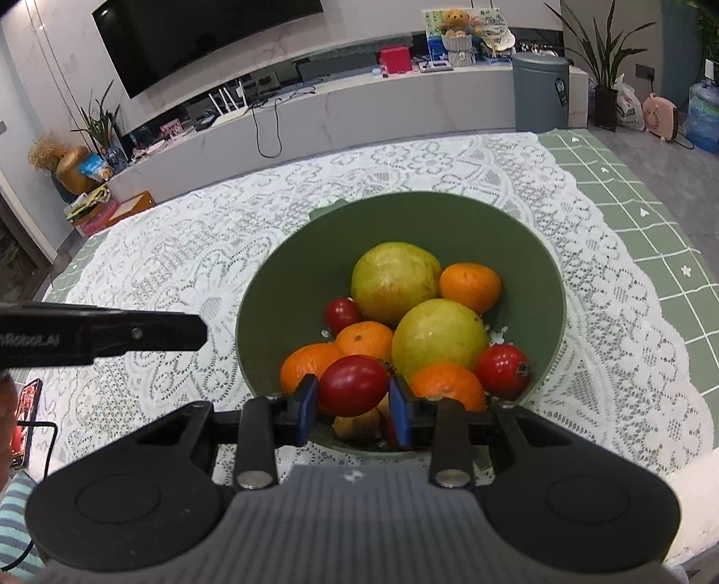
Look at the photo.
How wide is the red tomato at [355, 382] where the fingers would close on it in centimeters? Digits only.
2.6
In terms of distance to the camera, which is greater: the big yellow-green fruit at [395, 276] or the cherry tomato at [503, 369]?
big yellow-green fruit
Check which of the green bowl at [308, 272] and the red tomato at [355, 382] is farther from the camera.
green bowl
